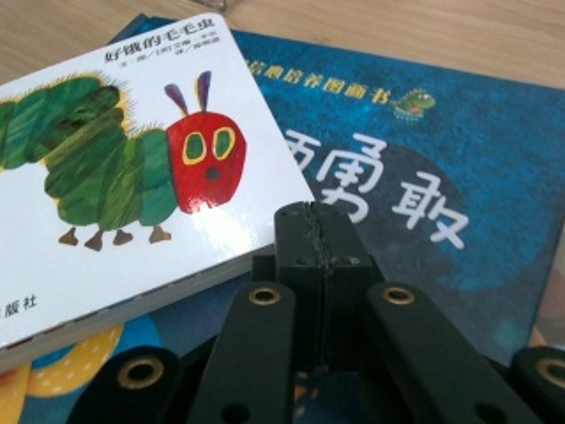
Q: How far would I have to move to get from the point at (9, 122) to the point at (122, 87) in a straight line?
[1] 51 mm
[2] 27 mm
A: 1
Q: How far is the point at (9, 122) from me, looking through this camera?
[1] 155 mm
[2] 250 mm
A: 1
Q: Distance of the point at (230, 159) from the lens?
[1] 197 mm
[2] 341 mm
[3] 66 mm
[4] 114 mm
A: 4
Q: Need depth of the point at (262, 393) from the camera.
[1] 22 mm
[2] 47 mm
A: 2
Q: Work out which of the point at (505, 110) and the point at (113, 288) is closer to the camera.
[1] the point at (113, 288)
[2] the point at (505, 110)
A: 1
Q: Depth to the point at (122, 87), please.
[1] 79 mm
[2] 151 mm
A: 2
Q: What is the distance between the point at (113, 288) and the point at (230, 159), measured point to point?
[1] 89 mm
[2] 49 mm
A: 2
